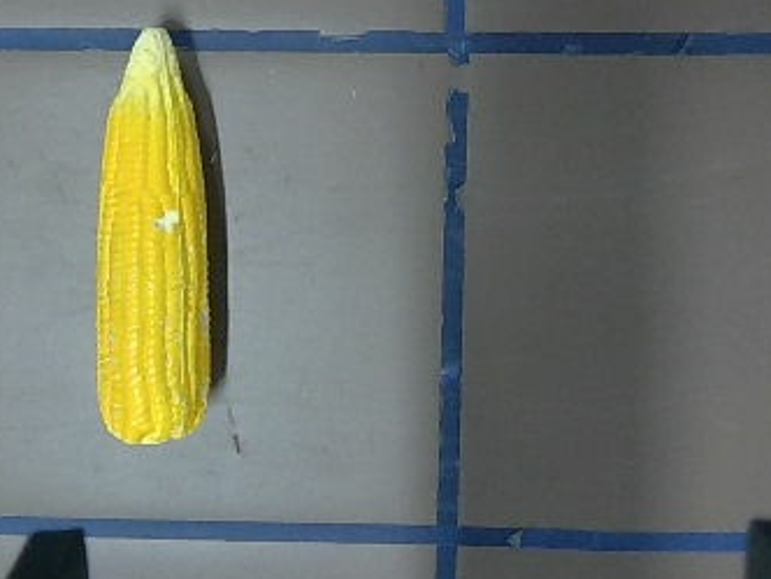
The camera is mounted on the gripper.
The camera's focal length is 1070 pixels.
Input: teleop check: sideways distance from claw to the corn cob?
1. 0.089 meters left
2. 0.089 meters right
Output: 1.
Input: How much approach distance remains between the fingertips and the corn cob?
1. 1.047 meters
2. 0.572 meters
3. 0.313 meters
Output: 3.
